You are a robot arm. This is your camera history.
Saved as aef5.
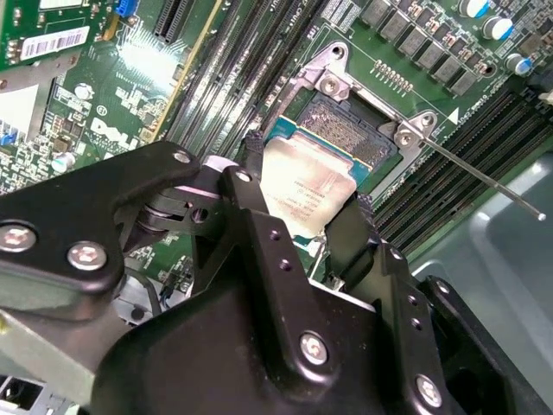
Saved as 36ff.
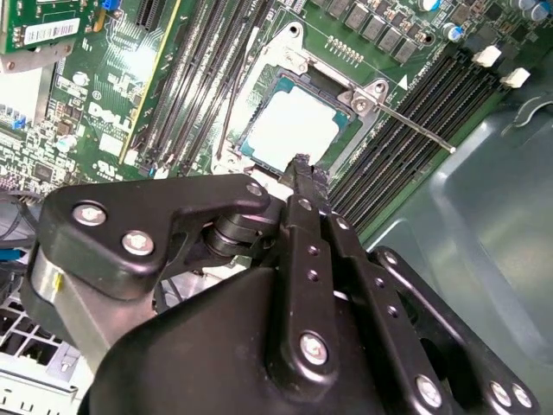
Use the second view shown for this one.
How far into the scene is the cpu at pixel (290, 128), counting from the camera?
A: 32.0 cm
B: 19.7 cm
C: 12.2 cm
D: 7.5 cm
B
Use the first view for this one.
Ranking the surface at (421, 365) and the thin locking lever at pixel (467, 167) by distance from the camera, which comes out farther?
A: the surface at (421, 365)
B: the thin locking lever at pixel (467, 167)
B
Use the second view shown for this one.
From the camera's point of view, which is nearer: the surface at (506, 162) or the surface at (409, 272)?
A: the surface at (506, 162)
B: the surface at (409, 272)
B
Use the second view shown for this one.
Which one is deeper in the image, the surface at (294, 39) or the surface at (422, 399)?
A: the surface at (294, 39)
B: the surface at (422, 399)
A
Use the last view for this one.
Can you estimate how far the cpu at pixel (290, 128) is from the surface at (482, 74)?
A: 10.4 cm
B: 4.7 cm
A
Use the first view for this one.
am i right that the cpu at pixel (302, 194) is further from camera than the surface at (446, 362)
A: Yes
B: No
A
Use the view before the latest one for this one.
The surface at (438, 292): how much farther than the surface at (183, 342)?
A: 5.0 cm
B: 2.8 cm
A
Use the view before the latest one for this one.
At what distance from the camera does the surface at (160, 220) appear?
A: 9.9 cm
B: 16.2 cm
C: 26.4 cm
A
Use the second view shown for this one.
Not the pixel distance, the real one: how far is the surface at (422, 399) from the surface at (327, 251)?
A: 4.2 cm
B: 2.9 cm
A
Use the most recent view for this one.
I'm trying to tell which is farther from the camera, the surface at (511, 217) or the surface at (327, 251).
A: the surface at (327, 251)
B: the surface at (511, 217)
B
